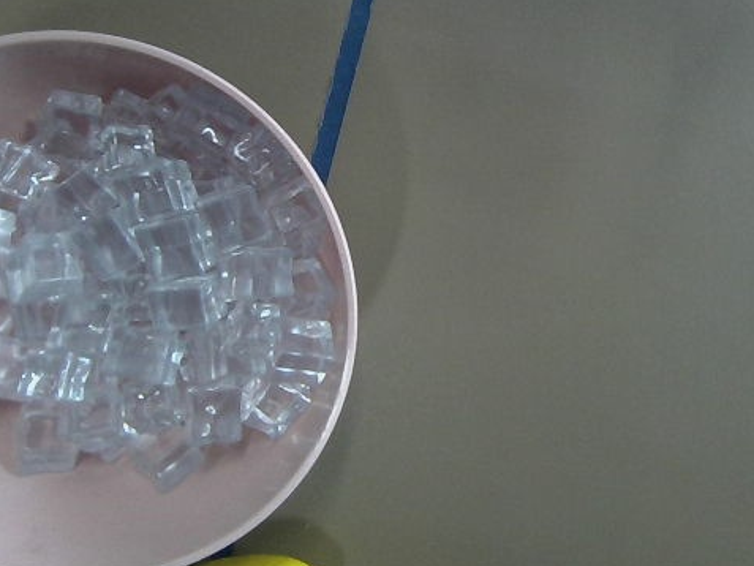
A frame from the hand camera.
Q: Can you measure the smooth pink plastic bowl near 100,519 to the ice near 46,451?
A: 3.8 centimeters
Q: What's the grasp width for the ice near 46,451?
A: 2.2 centimeters
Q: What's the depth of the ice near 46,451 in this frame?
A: 30.8 centimeters
